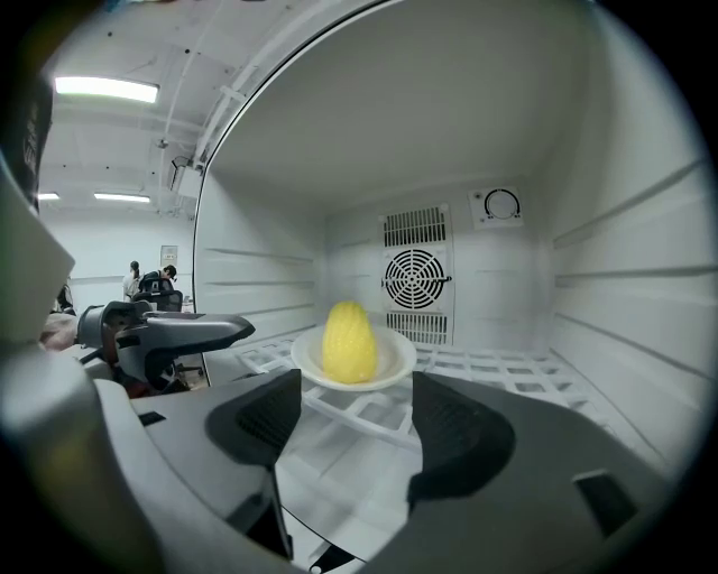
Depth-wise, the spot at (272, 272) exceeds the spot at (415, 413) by 5.8 inches.
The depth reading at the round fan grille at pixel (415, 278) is 8.5 inches.
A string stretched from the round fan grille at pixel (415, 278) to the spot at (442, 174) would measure 5.5 inches.
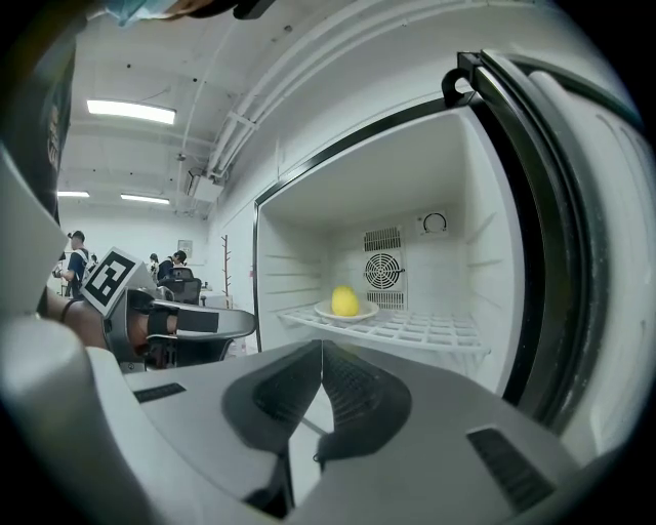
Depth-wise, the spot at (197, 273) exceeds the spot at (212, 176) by 50.1 inches.
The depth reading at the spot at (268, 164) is 63.1 inches.
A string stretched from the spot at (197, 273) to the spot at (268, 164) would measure 147.8 inches.
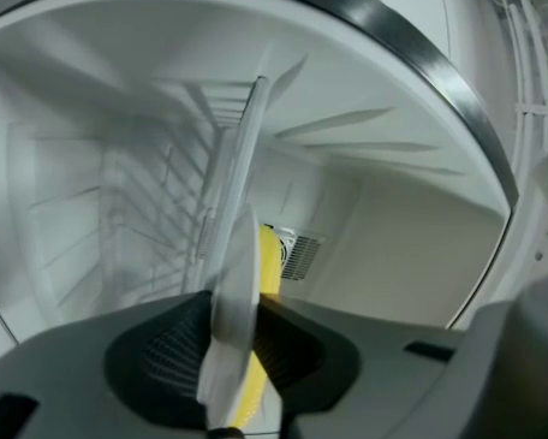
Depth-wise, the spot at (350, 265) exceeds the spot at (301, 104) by 8.0 inches.
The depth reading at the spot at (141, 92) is 3.7 inches.
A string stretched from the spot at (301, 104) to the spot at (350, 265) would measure 10.4 inches.
